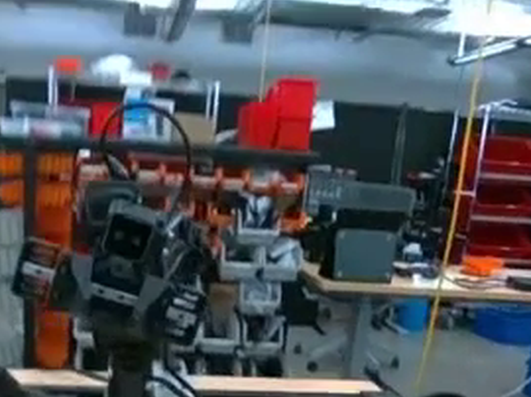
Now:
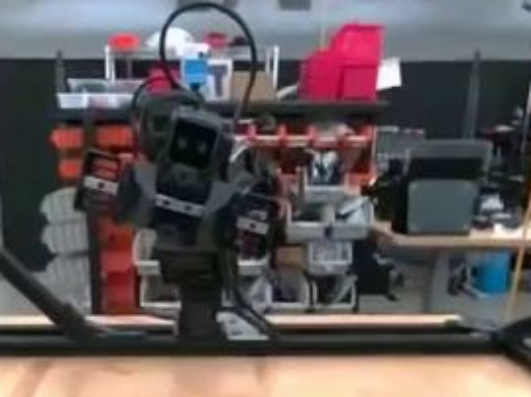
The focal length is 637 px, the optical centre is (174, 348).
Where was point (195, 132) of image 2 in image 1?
[131, 227]
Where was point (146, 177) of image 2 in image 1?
[82, 269]
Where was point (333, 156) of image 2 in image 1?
[266, 201]
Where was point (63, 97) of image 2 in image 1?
[4, 123]
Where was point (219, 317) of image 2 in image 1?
[148, 385]
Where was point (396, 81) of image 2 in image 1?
[330, 123]
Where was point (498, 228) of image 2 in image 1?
[416, 278]
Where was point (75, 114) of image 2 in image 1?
[16, 142]
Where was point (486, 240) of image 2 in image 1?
[405, 289]
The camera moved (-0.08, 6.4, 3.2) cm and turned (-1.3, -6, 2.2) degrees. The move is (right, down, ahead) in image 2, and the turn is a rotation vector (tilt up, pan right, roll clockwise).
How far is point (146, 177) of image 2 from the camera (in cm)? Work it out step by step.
Match in image 1: (82, 269)
Lens distortion: small
Corrected for the turn = (82, 269) rotated by (1.3, 6, -2.2) degrees = (146, 257)
Shift in y = 257 - 177 = 80 px
Pixels from centre = 257 - 348 = -91 px
Depth = (focal length * move down - pixels from centre * move ahead) / shift = (637 * 6.4 - (-91) * 3.2) / 80 = (4076.8 - (-291.2)) / 80 = 4368 / 80 = 54.6 cm
